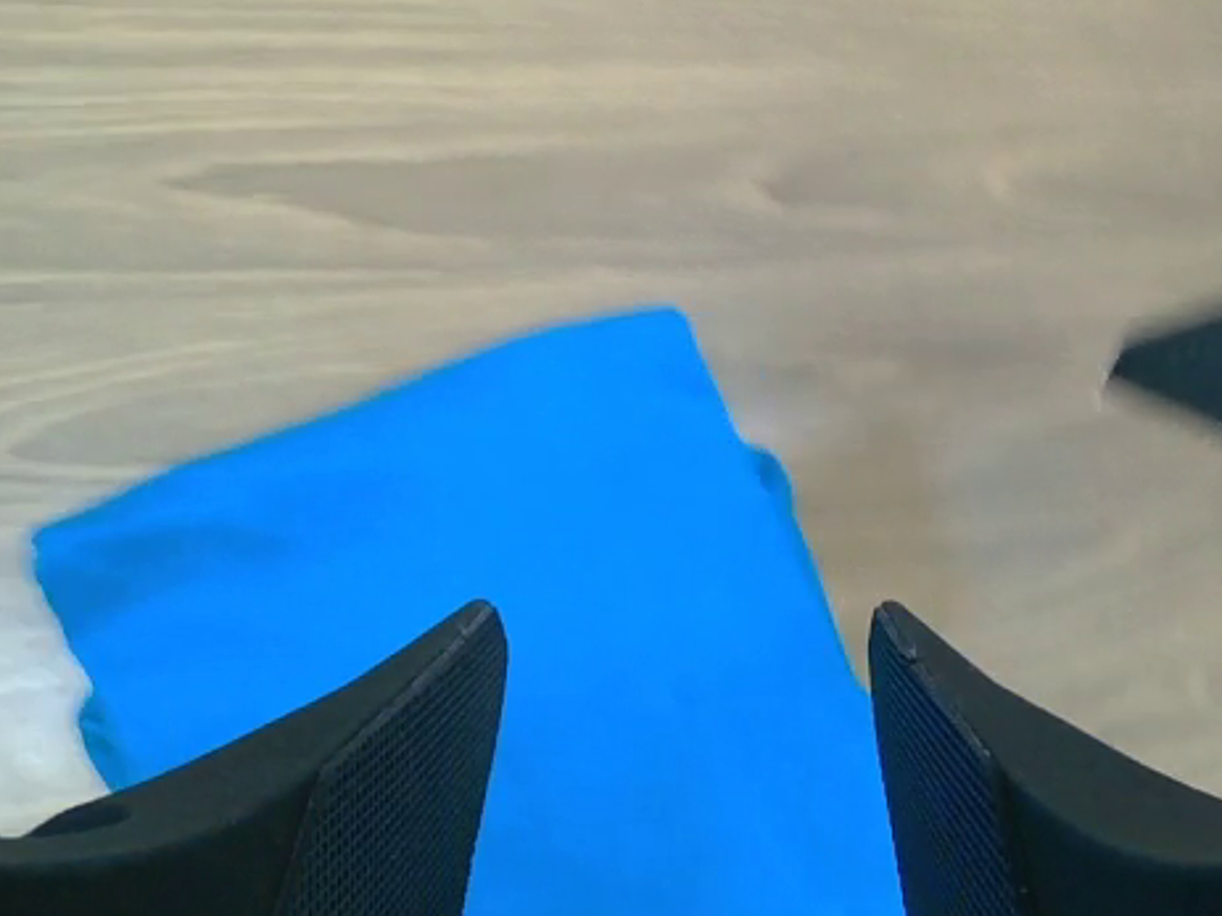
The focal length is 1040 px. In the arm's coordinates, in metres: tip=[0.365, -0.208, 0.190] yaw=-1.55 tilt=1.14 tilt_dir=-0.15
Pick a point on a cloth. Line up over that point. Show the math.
Cloth: pixel (684, 909)
Spot straight below the gripper: (507, 689)
Error right in the image ≈ 0.052 m
Error up in the image ≈ -0.063 m
Image right, in the arm's axes = (cos(yaw), sin(yaw)) = (cos(-1.55), sin(-1.55)) = (0.021, -1.000)
Image up, in the arm's axes = (-sin(yaw), cos(yaw)) = (1.000, 0.021)
Move = error right · image right + error up · image up = 0.052 · (0.021, -1.000) + (-0.063) · (1.000, 0.021) = (-0.062, -0.053) m
Target = tip + move = (0.365, -0.208) + (-0.062, -0.053) = (0.303, -0.261) m
Length of the move = √((-0.062)² + (-0.053)²) = 0.082 m
Lined up before moving (within 0.02 m)? 0.082 ≥ 0.02, so no
